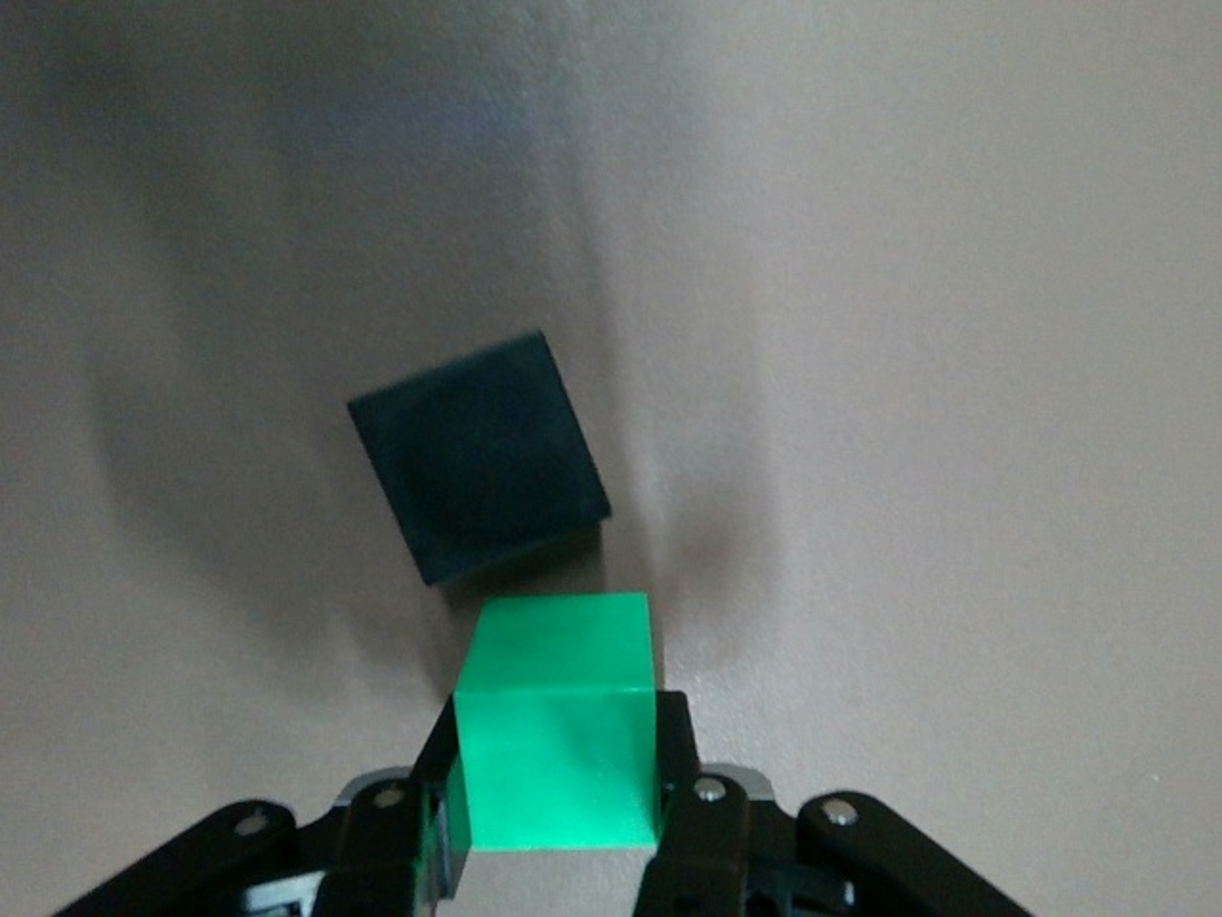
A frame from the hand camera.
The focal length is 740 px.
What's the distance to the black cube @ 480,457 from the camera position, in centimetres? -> It's roughly 12.6 cm from the lens.
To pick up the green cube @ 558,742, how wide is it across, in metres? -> 0.034 m
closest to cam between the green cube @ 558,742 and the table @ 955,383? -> The green cube is in front.
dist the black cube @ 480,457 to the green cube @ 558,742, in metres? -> About 0.051 m apart.
